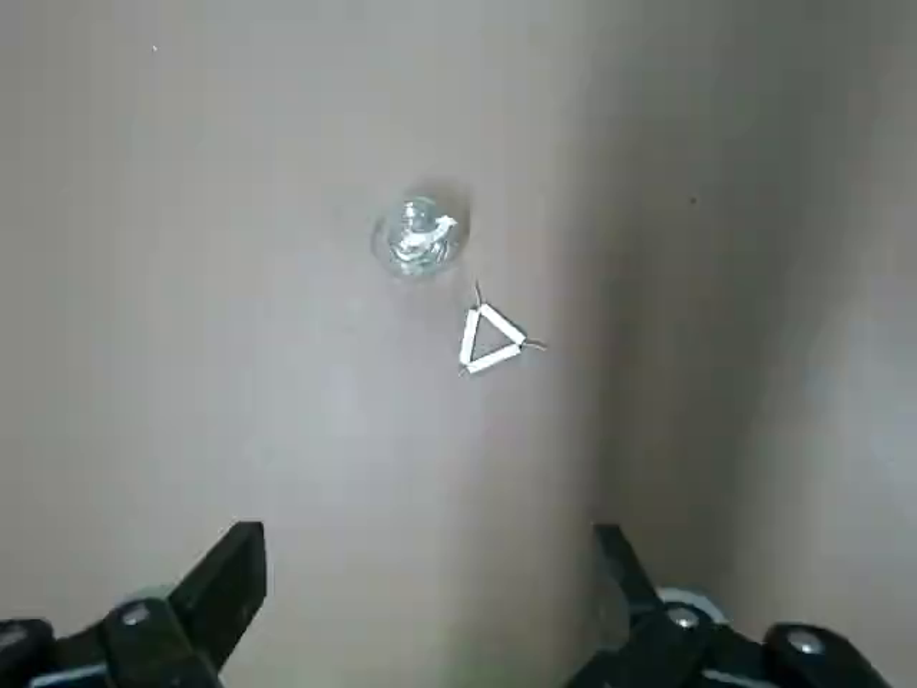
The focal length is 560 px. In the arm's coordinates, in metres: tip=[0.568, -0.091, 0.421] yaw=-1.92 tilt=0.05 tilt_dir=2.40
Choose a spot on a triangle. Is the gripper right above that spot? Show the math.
Triangle: at (473, 337)
Going straight down, the gripper lands at: (467, 330)
Offset right in the image: about 0.006 m
Offset up in the image: about -0.007 m
Image right, in the arm's axes = (cos(yaw), sin(yaw)) = (cos(-1.92), sin(-1.92)) = (-0.342, -0.940)
Image up, in the arm's axes = (-sin(yaw), cos(yaw)) = (0.940, -0.342)
Move = offset right * image right + offset up * image up = 0.006 * (-0.342, -0.940) + (-0.007) * (0.940, -0.342) = (-0.009, -0.003) m
Target = tip + move = (0.568, -0.091) + (-0.009, -0.003) = (0.559, -0.094) m
Distance to move = sqrt((-0.009)^2 + (-0.003)^2) = 0.009 m
Lined up (within 0.02 m)? 0.009 < 0.02, so yes
